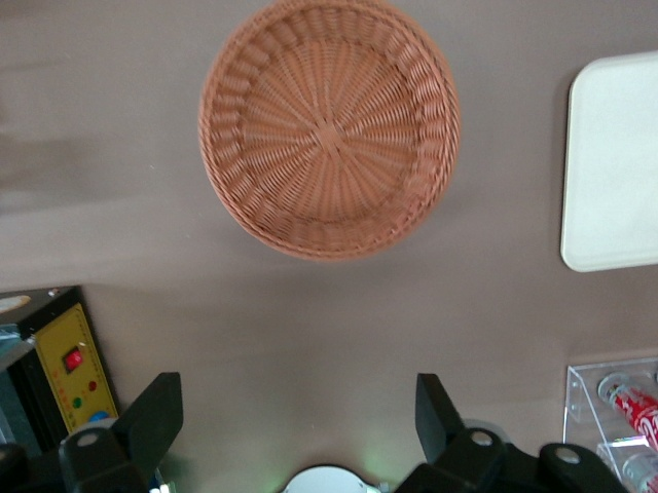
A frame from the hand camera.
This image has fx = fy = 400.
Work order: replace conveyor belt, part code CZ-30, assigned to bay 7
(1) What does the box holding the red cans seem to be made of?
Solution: It seems to be made of clear plastic.
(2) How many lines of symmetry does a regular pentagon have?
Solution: A regular pentagon has five lines of symmetry.
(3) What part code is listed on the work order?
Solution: CZ-30
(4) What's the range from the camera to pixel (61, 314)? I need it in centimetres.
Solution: Pixel (61, 314) has a depth from the camera of 52.3 cm.
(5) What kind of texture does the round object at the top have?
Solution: A woven wicker texture
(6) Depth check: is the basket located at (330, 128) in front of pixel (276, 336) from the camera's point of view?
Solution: Yes.
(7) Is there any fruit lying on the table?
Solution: No, there isn't
